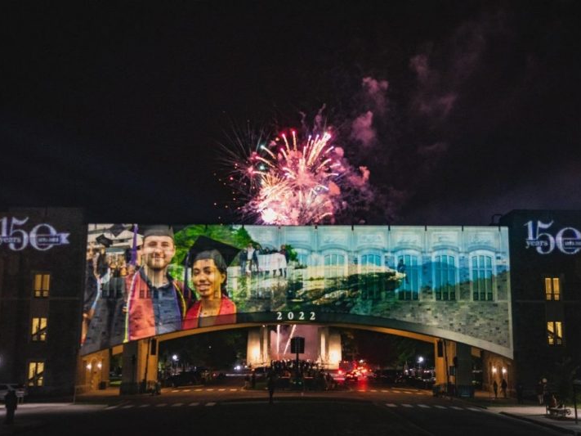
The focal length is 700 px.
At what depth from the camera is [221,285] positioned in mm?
56847

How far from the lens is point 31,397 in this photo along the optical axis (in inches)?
2078

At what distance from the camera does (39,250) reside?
56.9 m

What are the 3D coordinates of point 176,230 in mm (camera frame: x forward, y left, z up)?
(57451, 9320, -1008)

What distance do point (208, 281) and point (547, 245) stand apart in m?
27.5

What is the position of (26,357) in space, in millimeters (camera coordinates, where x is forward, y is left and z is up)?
(55015, 20692, -10894)

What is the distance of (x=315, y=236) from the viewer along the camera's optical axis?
57074mm

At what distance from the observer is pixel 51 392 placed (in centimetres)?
5415

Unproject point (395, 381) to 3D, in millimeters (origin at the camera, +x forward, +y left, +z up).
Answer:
(76687, -11590, -17970)

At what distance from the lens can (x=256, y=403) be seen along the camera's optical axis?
43.5 meters

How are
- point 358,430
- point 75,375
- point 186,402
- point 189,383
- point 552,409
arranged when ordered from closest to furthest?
point 358,430 → point 552,409 → point 186,402 → point 75,375 → point 189,383

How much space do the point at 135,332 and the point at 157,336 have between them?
7.68 ft

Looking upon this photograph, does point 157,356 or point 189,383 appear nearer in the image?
point 157,356

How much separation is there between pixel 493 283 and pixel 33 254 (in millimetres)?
37283

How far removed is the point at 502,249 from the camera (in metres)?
56.7

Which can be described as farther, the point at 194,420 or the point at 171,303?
the point at 171,303

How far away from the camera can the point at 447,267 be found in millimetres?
56518

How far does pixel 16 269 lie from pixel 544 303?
42.4m

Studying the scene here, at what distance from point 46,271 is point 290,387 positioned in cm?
2220

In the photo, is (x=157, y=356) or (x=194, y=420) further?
(x=157, y=356)

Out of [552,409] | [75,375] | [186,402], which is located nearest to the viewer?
[552,409]

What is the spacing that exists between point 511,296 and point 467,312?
381 cm

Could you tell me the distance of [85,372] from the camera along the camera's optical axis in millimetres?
57472
